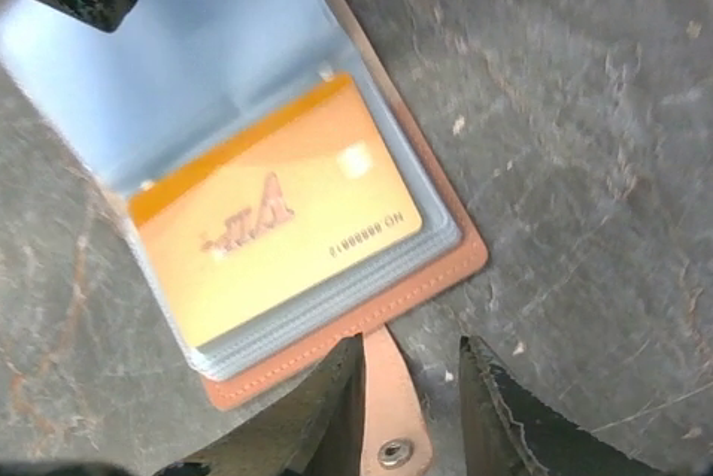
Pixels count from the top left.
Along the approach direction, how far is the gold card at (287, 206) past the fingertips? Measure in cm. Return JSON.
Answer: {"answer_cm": 6.0}
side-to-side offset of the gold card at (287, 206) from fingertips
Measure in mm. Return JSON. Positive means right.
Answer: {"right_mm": -38}
